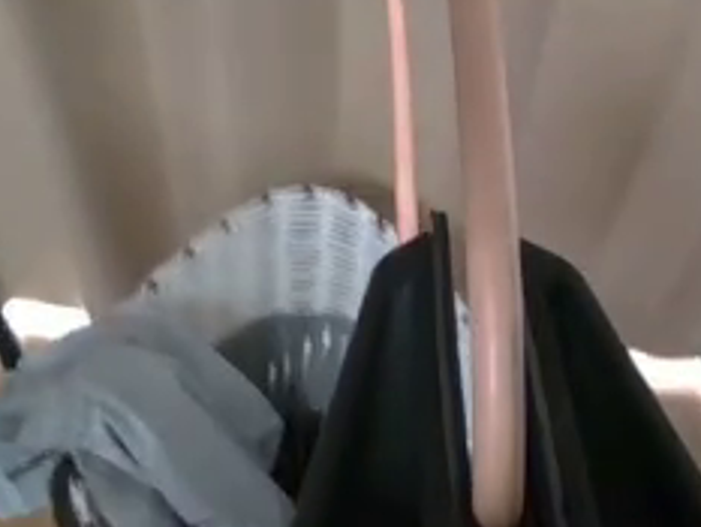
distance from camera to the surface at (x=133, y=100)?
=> Close to 86.4 centimeters.
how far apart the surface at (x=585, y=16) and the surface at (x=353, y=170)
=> Looks like 27.3 centimeters.
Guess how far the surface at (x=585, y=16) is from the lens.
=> Roughly 82.3 centimeters.
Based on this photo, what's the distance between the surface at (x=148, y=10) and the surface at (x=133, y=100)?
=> Just about 10.8 centimeters.
